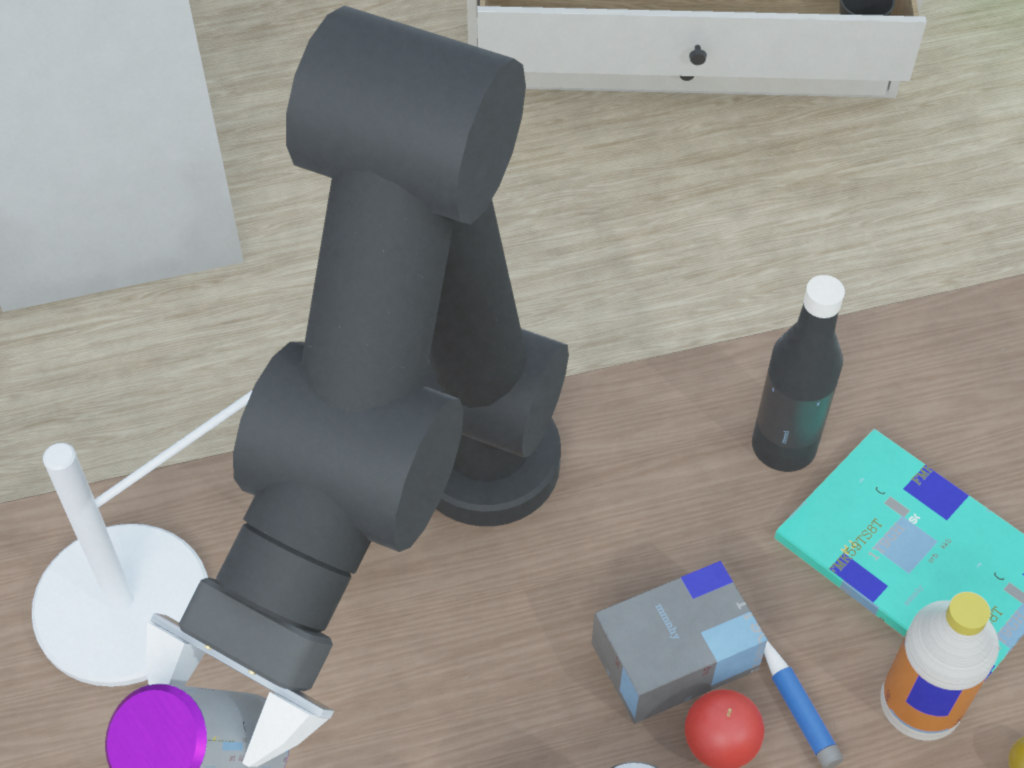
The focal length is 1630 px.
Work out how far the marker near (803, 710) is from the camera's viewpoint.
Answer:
About 133 centimetres from the camera.
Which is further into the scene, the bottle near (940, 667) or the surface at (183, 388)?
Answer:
The surface at (183, 388) is deeper.
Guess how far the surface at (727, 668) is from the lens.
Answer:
About 133 centimetres.
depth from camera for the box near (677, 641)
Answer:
132 centimetres, roughly.
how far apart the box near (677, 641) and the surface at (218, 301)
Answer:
It comes to 138 centimetres.
